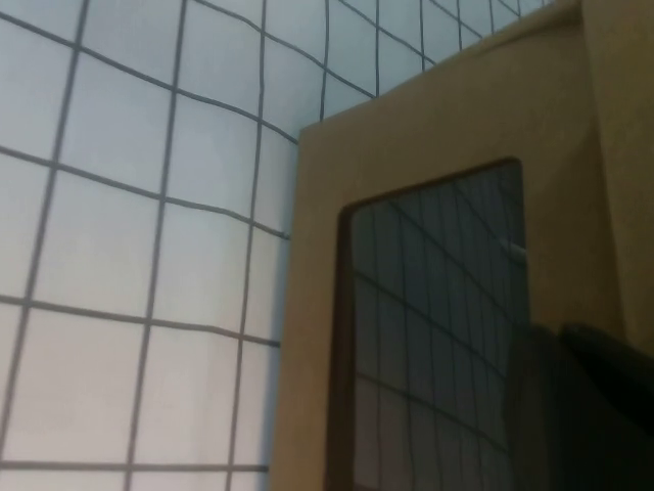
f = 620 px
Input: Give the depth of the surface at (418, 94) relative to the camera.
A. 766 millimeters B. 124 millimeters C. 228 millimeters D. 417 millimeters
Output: C
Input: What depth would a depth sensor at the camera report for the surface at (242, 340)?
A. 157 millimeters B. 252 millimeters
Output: B
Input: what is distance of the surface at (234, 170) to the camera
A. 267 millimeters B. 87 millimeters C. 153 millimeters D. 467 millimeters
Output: A
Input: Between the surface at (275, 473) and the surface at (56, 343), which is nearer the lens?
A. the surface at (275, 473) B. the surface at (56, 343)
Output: B
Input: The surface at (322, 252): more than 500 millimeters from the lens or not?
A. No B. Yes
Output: A
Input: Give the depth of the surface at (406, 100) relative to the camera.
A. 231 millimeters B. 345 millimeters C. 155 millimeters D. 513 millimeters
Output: A
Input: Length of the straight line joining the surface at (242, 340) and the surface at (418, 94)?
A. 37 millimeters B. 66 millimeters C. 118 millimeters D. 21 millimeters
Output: C
